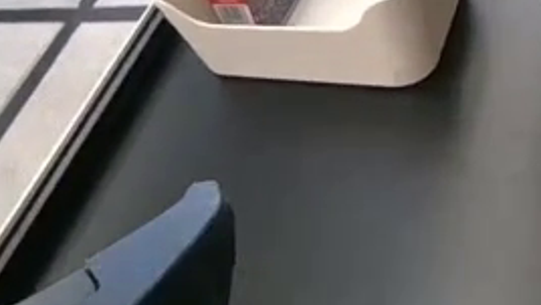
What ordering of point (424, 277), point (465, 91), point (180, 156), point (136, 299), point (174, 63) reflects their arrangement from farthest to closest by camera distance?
point (174, 63) > point (180, 156) > point (465, 91) > point (424, 277) > point (136, 299)

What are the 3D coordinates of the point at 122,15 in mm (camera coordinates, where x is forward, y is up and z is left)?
(2377, 496, 527)

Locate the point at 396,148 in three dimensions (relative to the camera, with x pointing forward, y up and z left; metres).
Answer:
(0.392, 0.003, -0.077)

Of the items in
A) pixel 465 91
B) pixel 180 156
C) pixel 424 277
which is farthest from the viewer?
pixel 180 156

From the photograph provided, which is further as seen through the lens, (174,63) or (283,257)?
(174,63)

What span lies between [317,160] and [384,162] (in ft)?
0.141

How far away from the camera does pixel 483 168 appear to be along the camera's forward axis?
360mm

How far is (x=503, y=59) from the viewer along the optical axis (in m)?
0.401

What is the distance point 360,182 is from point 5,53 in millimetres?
2397

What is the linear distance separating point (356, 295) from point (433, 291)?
40mm

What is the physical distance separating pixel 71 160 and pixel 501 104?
0.294 meters

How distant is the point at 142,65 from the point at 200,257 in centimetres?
45.0

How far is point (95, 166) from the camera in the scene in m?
0.482

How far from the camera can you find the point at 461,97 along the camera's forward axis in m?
0.396

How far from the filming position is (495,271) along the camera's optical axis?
32.3 cm

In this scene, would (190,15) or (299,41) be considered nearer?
(299,41)

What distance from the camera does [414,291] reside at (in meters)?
0.333

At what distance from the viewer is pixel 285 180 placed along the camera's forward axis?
41.0 cm

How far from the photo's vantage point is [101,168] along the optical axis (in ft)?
1.573

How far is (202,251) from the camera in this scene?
0.087 meters

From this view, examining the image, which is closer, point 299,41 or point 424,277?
point 424,277

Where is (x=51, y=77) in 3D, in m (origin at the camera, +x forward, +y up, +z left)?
(2.301, 0.259, 0.743)

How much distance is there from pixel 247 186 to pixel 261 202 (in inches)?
0.70
